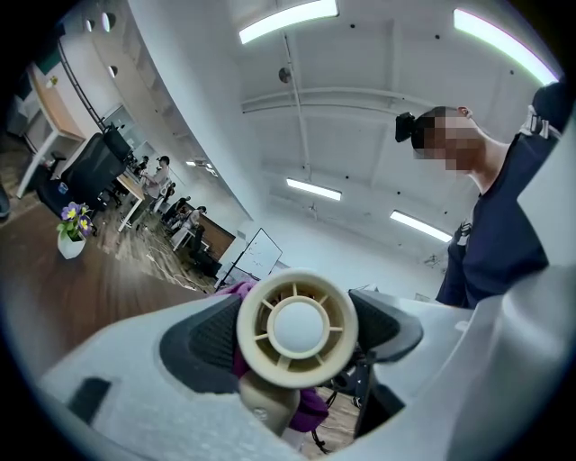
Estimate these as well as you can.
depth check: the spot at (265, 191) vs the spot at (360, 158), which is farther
spot at (265, 191)

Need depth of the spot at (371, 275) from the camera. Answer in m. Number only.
2.86

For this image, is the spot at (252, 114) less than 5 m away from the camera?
yes

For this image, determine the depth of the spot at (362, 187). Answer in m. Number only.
2.65

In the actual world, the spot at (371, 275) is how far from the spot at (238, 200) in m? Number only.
3.80

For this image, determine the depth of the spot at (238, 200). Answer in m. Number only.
3.40

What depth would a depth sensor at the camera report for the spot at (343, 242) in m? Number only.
3.43

